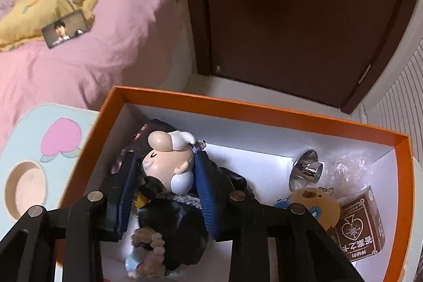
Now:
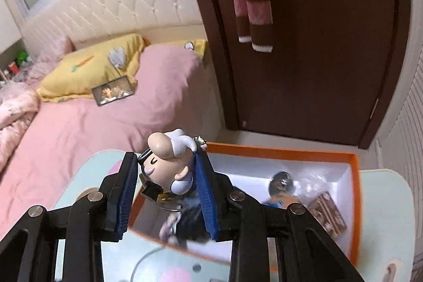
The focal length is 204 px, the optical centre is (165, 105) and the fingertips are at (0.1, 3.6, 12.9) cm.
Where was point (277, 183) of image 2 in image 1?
[302, 170]
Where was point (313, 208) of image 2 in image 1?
[348, 211]
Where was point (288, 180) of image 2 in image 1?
[318, 165]
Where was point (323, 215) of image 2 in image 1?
[364, 223]
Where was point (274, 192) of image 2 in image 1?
[300, 183]
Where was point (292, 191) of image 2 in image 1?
[321, 181]
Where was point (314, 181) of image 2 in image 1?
[354, 170]
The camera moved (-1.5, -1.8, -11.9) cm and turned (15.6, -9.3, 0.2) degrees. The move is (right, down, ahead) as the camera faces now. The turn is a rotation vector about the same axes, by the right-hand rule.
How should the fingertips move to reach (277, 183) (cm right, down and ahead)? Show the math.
In image 1: (302, 170)
Lens distortion: significant, but it mostly cancels in the depth
Without the rotation = (302, 170) rotated by (-15.6, 9.3, -0.2) degrees = (385, 255)
Shift in x = 385 - 277 = 108 px
Pixels from centre = 385 - 165 = 220 px
Depth = (focal length * move right - pixels from centre * move ahead) / shift = (204 * (-1.5) - 220 * (-11.9)) / 108 = (-306 - (-2618)) / 108 = 2312 / 108 = 21.4 cm
Right of the camera ≈ 14.0 cm
Down from the camera ≈ 9.8 cm
From the fingertips = (right, down, depth) - fingertips = (14.0, 9.8, 21.4) - (0.1, 3.6, 12.9) = (13.9, 6.2, 8.5) cm
Between the fingers? no
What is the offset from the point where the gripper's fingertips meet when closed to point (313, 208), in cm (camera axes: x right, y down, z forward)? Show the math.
In image 1: (348, 211)
Lens distortion: too large to triangulate
Depth ≈ 15.9 cm
Right of the camera ≈ 16.3 cm
Down from the camera ≈ 11.4 cm
From the fingertips = (right, down, depth) - fingertips = (16.3, 11.4, 15.9) - (0.1, 3.6, 12.9) = (16.2, 7.8, 3.0) cm
Between the fingers? no
